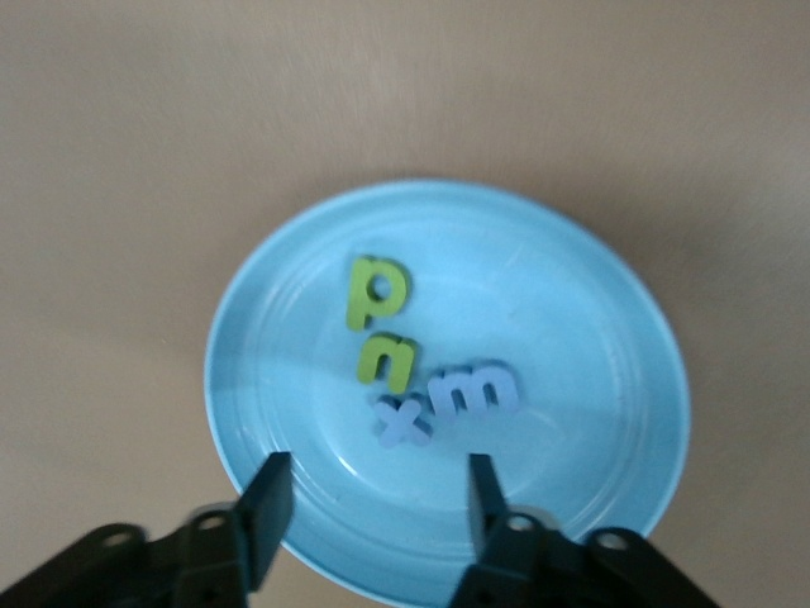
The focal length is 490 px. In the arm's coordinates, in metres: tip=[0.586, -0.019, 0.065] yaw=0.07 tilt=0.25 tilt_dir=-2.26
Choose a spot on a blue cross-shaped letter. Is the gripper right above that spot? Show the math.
Blue cross-shaped letter: pixel (403, 424)
Going straight down, the gripper lands at: (409, 411)
Error right in the picture ~ -0.002 m
Error up in the picture ~ -0.007 m
Picture right, in the arm's axes = (cos(yaw), sin(yaw)) = (cos(0.07), sin(0.07)) = (0.998, 0.070)
Picture up, in the arm's axes = (-sin(yaw), cos(yaw)) = (-0.070, 0.998)
Move = error right * picture right + error up * picture up = -0.002 * (0.998, 0.070) + (-0.007) * (-0.070, 0.998) = (-0.002, -0.007) m
Goal = tip + move = (0.586, -0.019) + (-0.002, -0.007) = (0.584, -0.026) m
Distance to move = sqrt((-0.002)**2 + (-0.007)**2) = 0.007 m
Lined up (within 0.02 m)? 0.007 < 0.02, so yes
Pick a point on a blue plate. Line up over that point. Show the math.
Blue plate: pixel (515, 288)
Going straight down, the gripper lands at: (409, 411)
Error right in the picture ~ 0.045 m
Error up in the picture ~ 0.057 m
Picture right, in the arm's axes = (cos(yaw), sin(yaw)) = (cos(0.07), sin(0.07)) = (0.998, 0.070)
Picture up, in the arm's axes = (-sin(yaw), cos(yaw)) = (-0.070, 0.998)
Move = error right * picture right + error up * picture up = 0.045 * (0.998, 0.070) + 0.057 * (-0.070, 0.998) = (0.041, 0.060) m
Goal = tip + move = (0.586, -0.019) + (0.041, 0.060) = (0.627, 0.041) m
Distance to move = sqrt(0.041**2 + 0.060**2) = 0.073 m
Lined up already (within 0.02 m)? 0.073 >= 0.02, so no
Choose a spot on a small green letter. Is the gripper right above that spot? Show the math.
Small green letter: pixel (367, 303)
Going straight down, the gripper lands at: (409, 411)
Error right in the picture ~ -0.017 m
Error up in the picture ~ 0.050 m
Picture right, in the arm's axes = (cos(yaw), sin(yaw)) = (cos(0.07), sin(0.07)) = (0.998, 0.070)
Picture up, in the arm's axes = (-sin(yaw), cos(yaw)) = (-0.070, 0.998)
Move = error right * picture right + error up * picture up = -0.017 * (0.998, 0.070) + 0.050 * (-0.070, 0.998) = (-0.020, 0.049) m
Goal = tip + move = (0.586, -0.019) + (-0.020, 0.049) = (0.566, 0.030) m
Distance to move = sqrt((-0.020)**2 + 0.049**2) = 0.053 m
Lined up (within 0.02 m)? 0.053 >= 0.02, so no
